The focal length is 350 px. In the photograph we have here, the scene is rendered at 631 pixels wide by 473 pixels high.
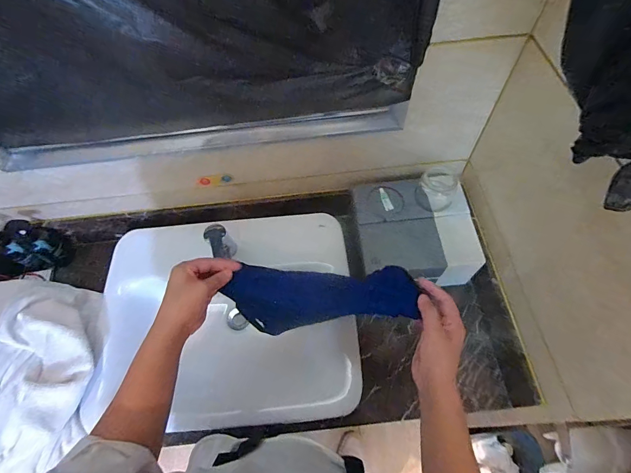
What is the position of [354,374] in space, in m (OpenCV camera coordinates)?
(0.075, 0.270, 0.691)

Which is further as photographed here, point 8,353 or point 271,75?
point 8,353

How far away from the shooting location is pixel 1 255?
0.82 meters

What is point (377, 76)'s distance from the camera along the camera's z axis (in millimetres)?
569

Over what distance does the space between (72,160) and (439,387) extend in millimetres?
763

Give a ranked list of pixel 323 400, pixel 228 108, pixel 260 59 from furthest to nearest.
pixel 323 400, pixel 228 108, pixel 260 59

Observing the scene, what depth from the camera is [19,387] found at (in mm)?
622

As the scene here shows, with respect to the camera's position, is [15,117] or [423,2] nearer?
[423,2]

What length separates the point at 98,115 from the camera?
646 mm

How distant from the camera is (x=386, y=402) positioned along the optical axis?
0.75 m

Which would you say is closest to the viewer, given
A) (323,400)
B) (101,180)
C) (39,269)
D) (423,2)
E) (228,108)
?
(423,2)

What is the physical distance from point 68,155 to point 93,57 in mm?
218

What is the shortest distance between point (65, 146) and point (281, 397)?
645mm

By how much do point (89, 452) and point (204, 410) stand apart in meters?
0.41

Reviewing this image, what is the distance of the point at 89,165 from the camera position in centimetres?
72.0

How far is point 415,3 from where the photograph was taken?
18.72 inches

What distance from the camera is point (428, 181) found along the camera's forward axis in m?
0.77

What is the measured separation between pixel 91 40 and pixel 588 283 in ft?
2.66

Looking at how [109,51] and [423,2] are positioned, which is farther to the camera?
[109,51]

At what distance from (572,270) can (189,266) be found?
570 millimetres

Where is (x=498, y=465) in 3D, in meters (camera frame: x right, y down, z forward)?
(0.588, 0.736, 1.136)

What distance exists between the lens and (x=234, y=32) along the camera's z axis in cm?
49.6

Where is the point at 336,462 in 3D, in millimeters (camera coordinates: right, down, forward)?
(27, 300, 469)
